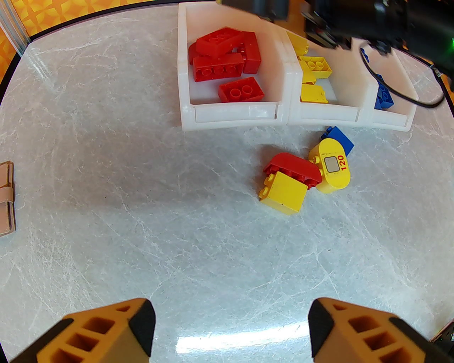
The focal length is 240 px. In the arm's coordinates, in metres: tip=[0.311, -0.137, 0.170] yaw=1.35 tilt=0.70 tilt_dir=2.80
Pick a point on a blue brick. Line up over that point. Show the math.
Blue brick: pixel (333, 133)
Spot straight below the gripper: (199, 264)
Offset right in the image: about 0.172 m
Offset up in the image: about 0.159 m
Image right, in the arm's axes = (cos(yaw), sin(yaw)) = (cos(1.35), sin(1.35)) = (0.219, 0.976)
Image up, in the arm's axes = (-sin(yaw), cos(yaw)) = (-0.976, 0.219)
Move = offset right * image right + offset up * image up = 0.172 * (0.219, 0.976) + 0.159 * (-0.976, 0.219) = (-0.118, 0.203) m
Target = tip + move = (0.311, -0.137) + (-0.118, 0.203) = (0.193, 0.066) m
Distance to move = sqrt((-0.118)^2 + 0.203^2) = 0.235 m
Already lined up (within 0.02 m)? 0.235 >= 0.02, so no
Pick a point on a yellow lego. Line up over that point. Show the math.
Yellow lego: pixel (327, 155)
Spot straight below the gripper: (199, 264)
Offset right in the image: about 0.146 m
Offset up in the image: about 0.119 m
Image right, in the arm's axes = (cos(yaw), sin(yaw)) = (cos(1.35), sin(1.35)) = (0.219, 0.976)
Image up, in the arm's axes = (-sin(yaw), cos(yaw)) = (-0.976, 0.219)
Move = offset right * image right + offset up * image up = 0.146 * (0.219, 0.976) + 0.119 * (-0.976, 0.219) = (-0.084, 0.169) m
Target = tip + move = (0.311, -0.137) + (-0.084, 0.169) = (0.227, 0.032) m
Distance to move = sqrt((-0.084)^2 + 0.169^2) = 0.189 m
Already lined up (within 0.02 m)? 0.189 >= 0.02, so no
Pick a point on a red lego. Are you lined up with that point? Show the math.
Red lego: pixel (245, 90)
Spot straight below the gripper: (199, 264)
Offset right in the image: about 0.052 m
Offset up in the image: about 0.205 m
Image right, in the arm's axes = (cos(yaw), sin(yaw)) = (cos(1.35), sin(1.35)) = (0.219, 0.976)
Image up, in the arm's axes = (-sin(yaw), cos(yaw)) = (-0.976, 0.219)
Move = offset right * image right + offset up * image up = 0.052 * (0.219, 0.976) + 0.205 * (-0.976, 0.219) = (-0.189, 0.096) m
Target = tip + move = (0.311, -0.137) + (-0.189, 0.096) = (0.122, -0.041) m
Distance to move = sqrt((-0.189)^2 + 0.096^2) = 0.212 m
Lined up (within 0.02 m)? 0.212 >= 0.02, so no
